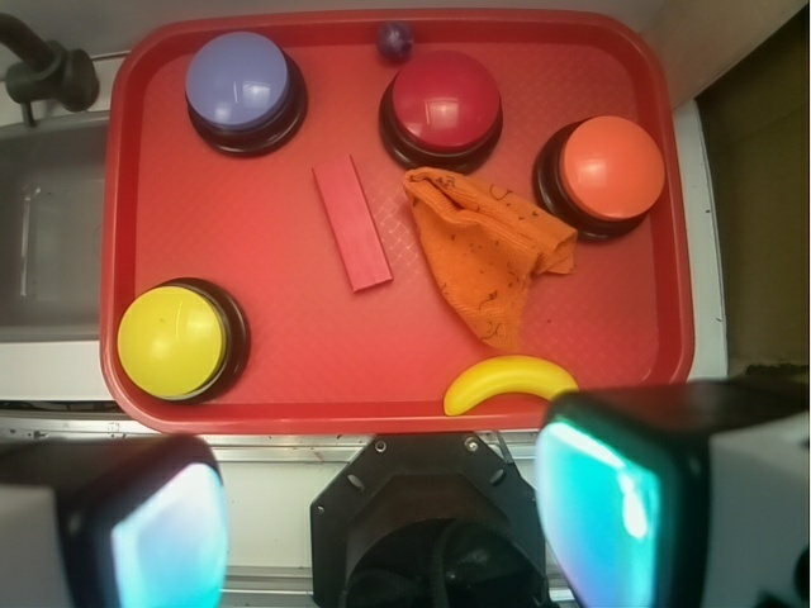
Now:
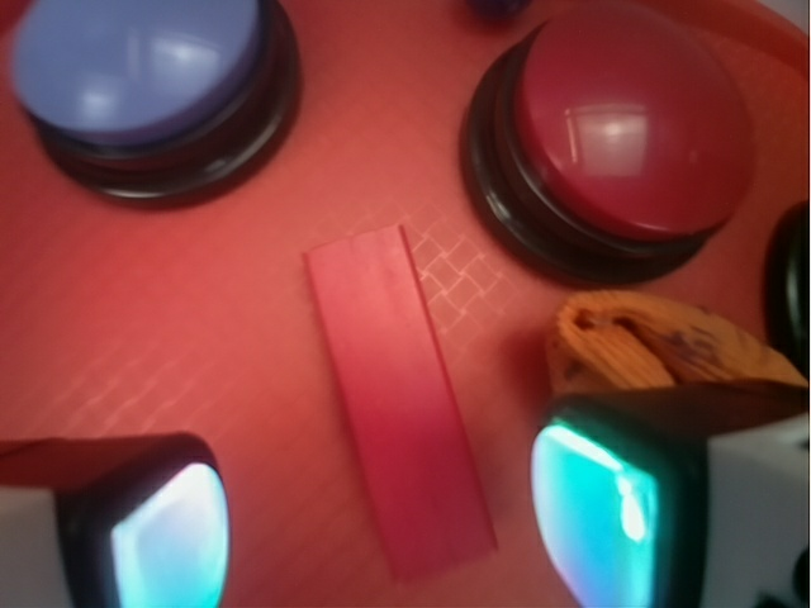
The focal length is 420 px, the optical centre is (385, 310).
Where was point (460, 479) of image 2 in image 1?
[376, 250]
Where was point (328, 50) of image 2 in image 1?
[318, 81]
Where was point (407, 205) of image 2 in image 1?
[356, 149]
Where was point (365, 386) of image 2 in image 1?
[337, 217]
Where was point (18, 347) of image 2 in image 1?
[192, 218]
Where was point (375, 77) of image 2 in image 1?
[340, 93]
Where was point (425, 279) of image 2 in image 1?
[363, 178]
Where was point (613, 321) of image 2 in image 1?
[423, 178]
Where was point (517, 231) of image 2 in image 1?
[399, 154]
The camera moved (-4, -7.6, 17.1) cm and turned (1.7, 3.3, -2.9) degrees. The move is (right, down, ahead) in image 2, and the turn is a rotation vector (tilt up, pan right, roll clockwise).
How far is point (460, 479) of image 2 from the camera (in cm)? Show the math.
In image 1: (376, 250)
Lens distortion: small
Without the rotation = (376, 250) rotated by (-1.7, -3.3, 2.9) degrees = (355, 262)
Parallax in y = 262 - 479 = -217 px
Pixels from centre = 262 - 310 = -48 px
Depth = (focal length · move down - pixels from centre · move ahead) / parallax = (420 · (-7.6) - (-48) · 17.1) / (-217) = (-3192 - (-820.8)) / (-217) = -2371.2 / (-217) = 10.9 cm
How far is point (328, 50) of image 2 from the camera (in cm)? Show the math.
In image 1: (318, 81)
Lens distortion: too large to triangulate
Depth ≈ 14.0 cm
